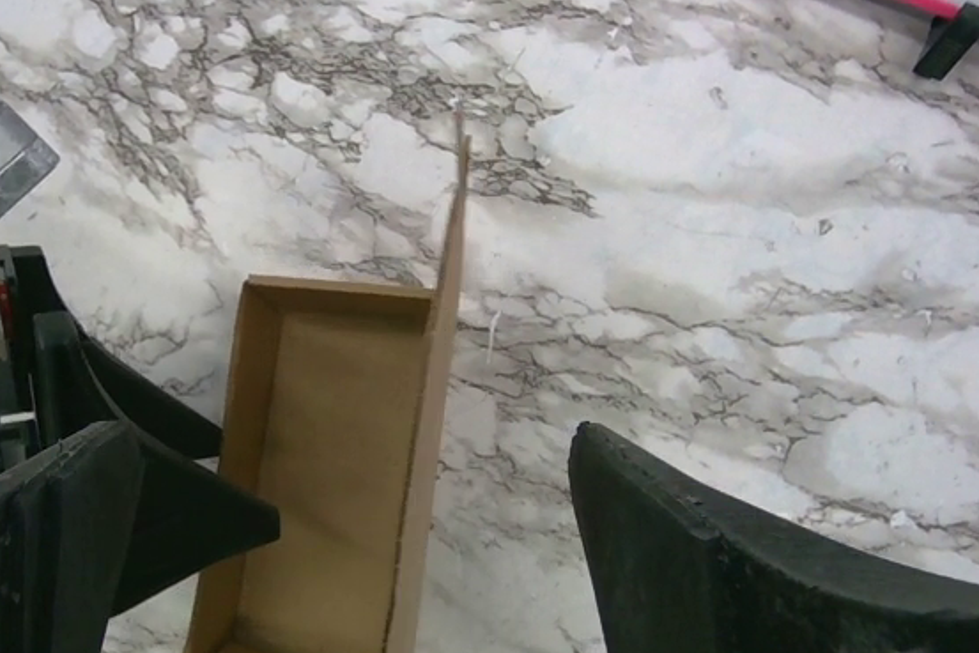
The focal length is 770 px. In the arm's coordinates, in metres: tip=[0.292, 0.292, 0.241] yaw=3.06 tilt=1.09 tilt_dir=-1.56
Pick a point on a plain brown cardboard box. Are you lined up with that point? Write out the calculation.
Plain brown cardboard box: pixel (308, 606)
Going straight down, the gripper lands at: (453, 474)
Gap right in the picture ≈ -0.071 m
Gap up in the picture ≈ -0.060 m
Picture right, in the arm's axes = (cos(yaw), sin(yaw)) = (cos(3.06), sin(3.06)) = (-0.997, 0.082)
Picture up, in the arm's axes = (-sin(yaw), cos(yaw)) = (-0.082, -0.997)
Move = gap right · picture right + gap up · picture up = -0.071 · (-0.997, 0.082) + (-0.060) · (-0.082, -0.997) = (0.076, 0.054) m
New position = tip + move = (0.292, 0.292) + (0.076, 0.054) = (0.368, 0.346) m
Length of the move = √(0.076² + 0.054²) = 0.093 m
Lined up (within 0.02 m)? 0.093 ≥ 0.02, so no
